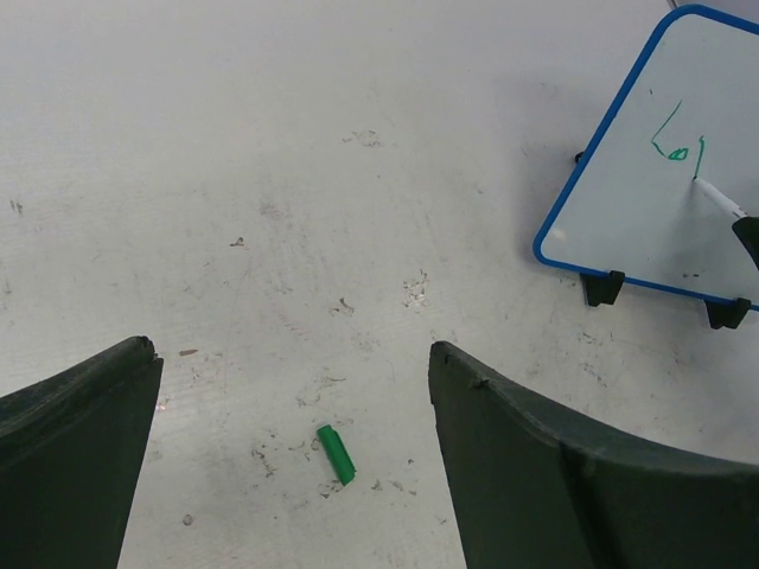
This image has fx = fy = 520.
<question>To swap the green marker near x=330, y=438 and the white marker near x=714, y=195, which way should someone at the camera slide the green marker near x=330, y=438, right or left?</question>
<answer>Right.</answer>
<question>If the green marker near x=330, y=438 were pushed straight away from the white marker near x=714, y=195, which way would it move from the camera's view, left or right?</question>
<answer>Left.</answer>
